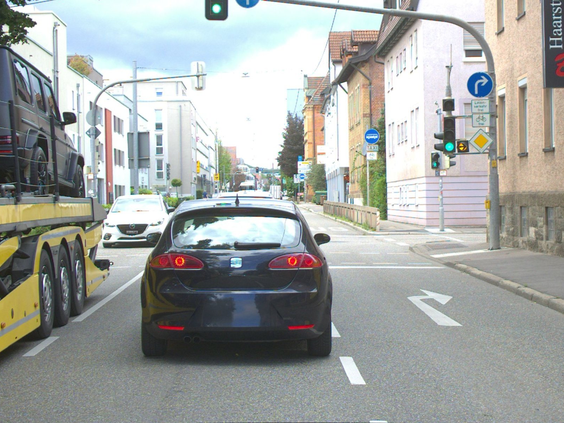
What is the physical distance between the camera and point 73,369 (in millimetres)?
10500

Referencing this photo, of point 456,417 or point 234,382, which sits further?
point 234,382

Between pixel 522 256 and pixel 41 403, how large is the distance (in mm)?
17605

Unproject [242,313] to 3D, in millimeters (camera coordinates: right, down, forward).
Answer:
(-329, 846, 10055)

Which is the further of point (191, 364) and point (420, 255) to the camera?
point (420, 255)

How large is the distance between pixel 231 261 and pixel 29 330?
2.29 m

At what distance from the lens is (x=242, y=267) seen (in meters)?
10.1

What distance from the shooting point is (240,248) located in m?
10.3

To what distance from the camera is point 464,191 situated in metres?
42.6

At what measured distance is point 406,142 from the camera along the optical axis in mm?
51336

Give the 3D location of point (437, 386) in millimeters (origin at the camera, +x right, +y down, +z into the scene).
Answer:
(1228, 1369, 9516)

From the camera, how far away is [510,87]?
28918mm

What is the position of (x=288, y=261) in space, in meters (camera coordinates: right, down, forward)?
(0.06, 0.42, 10.15)

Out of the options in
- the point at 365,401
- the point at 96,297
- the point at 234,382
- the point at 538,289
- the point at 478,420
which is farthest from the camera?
the point at 538,289

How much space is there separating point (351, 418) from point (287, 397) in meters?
0.90

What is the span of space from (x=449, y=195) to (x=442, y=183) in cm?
49

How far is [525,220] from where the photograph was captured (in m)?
27.2

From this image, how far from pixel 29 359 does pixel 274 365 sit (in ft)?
7.90

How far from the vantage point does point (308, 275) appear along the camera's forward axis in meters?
10.2

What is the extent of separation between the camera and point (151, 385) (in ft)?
31.9

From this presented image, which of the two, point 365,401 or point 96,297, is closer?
point 365,401

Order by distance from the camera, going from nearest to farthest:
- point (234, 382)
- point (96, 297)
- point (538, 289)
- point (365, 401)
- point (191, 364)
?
1. point (365, 401)
2. point (234, 382)
3. point (191, 364)
4. point (96, 297)
5. point (538, 289)

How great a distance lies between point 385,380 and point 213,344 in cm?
149
